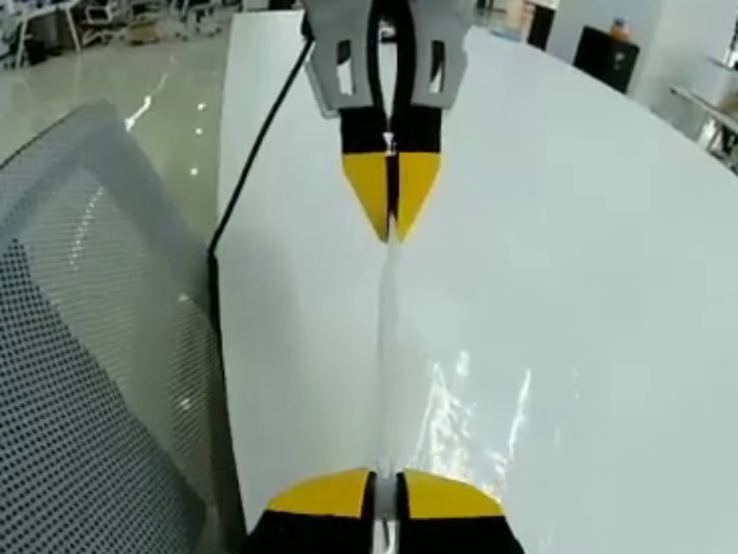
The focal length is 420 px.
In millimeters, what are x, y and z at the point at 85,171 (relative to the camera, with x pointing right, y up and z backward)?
(-187, 68, -229)

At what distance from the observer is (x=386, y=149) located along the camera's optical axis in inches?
7.77

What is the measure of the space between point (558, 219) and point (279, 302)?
1.079 ft

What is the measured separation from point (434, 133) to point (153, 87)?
3.49 metres

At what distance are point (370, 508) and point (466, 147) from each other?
0.55 meters

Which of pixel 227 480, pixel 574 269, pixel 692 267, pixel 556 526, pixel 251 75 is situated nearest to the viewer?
pixel 556 526

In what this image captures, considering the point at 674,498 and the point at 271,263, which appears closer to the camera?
the point at 674,498

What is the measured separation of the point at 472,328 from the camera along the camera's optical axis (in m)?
0.32

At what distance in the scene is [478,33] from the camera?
148.9 centimetres

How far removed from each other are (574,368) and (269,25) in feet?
4.27

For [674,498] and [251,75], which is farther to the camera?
[251,75]

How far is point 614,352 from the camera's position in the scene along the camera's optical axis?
1.024 feet

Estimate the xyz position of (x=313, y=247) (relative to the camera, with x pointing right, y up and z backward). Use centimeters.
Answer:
(-4.8, 2.5, -36.7)

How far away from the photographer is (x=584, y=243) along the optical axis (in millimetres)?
426

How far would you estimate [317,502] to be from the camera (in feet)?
0.28

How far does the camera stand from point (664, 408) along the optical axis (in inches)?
10.65

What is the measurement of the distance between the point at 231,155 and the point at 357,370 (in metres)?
0.33

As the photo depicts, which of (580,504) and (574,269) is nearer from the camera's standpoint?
(580,504)

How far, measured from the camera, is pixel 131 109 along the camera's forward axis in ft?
8.16

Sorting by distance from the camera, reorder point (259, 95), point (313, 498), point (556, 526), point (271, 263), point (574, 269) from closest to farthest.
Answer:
1. point (313, 498)
2. point (556, 526)
3. point (271, 263)
4. point (574, 269)
5. point (259, 95)

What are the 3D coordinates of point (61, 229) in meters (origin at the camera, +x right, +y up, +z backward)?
(-0.192, 0.029, -0.214)

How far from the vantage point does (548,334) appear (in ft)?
1.05

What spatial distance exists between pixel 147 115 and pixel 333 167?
2607 millimetres
